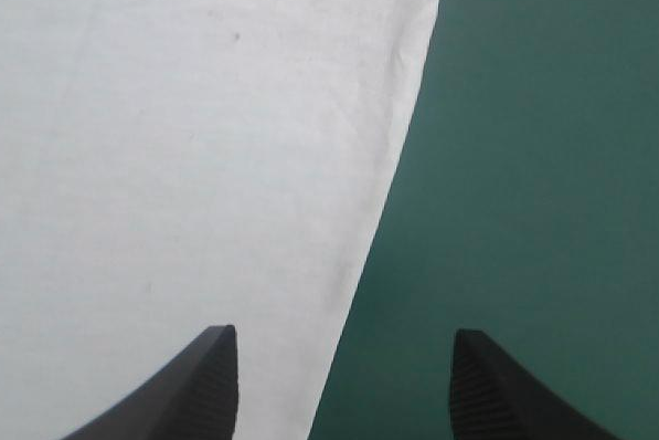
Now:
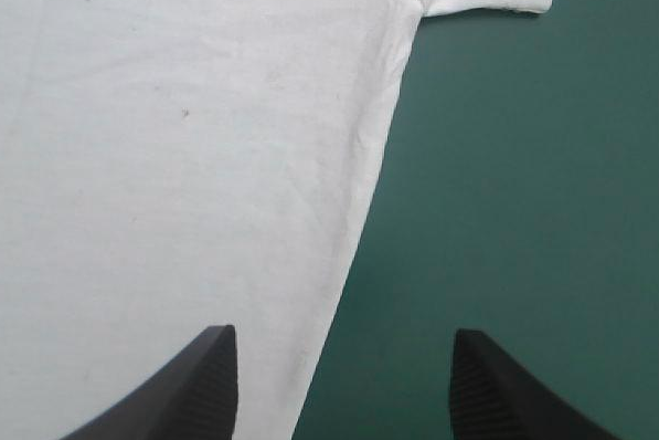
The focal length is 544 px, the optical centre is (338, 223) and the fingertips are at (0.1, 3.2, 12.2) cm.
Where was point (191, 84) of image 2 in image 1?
[242, 8]
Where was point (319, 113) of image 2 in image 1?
[360, 33]
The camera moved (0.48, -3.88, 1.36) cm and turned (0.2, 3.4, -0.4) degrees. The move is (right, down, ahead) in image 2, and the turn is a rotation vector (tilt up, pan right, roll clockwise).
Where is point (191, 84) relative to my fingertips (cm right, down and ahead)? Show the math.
Same point in image 1: (242, 8)
Lens distortion: small
Without the rotation = (242, 8) rotated by (-0.2, -3.4, 0.4) degrees = (210, 7)
Parallax in y = 7 - 84 = -77 px
Pixels from centre = 7 - 223 = -216 px
Depth = (focal length × move down - pixels from centre × move ahead) / parallax = (544 × (-3.88) - (-216) × 1.36) / (-77) = (-2110.72 - (-293.76)) / (-77) = -1816.96 / (-77) = 23.6 cm
Right of the camera = (x - centre x) × depth / focal length = (191 - 338) × 23.6 / 544 = -6.4 cm
Down from the camera = (y - centre y) × depth / focal length = (84 - 223) × 23.6 / 544 = -6.0 cm
Offset = (right, down, depth) - fingertips = (-6.4, -6.0, 23.6) - (0.1, 3.2, 12.2) = (-6.5, -9.2, 11.4) cm
Between the fingers? no
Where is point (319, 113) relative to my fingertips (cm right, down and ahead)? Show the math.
Same point in image 1: (360, 33)
Lens distortion: small
Without the rotation = (360, 33) rotated by (-0.2, -3.4, 0.4) degrees = (329, 35)
Parallax in y = 35 - 113 = -78 px
Pixels from centre = 35 - 223 = -188 px
Depth = (focal length × move down - pixels from centre × move ahead) / parallax = (544 × (-3.88) - (-188) × 1.36) / (-78) = (-2110.72 - (-255.68)) / (-78) = -1855.04 / (-78) = 23.8 cm
Right of the camera = (x - centre x) × depth / focal length = (319 - 338) × 23.8 / 544 = -0.8 cm
Down from the camera = (y - centre y) × depth / focal length = (113 - 223) × 23.8 / 544 = -4.8 cm
Offset = (right, down, depth) - fingertips = (-0.8, -4.8, 23.8) - (0.1, 3.2, 12.2) = (-0.9, -8.0, 11.6) cm
Between the fingers? no
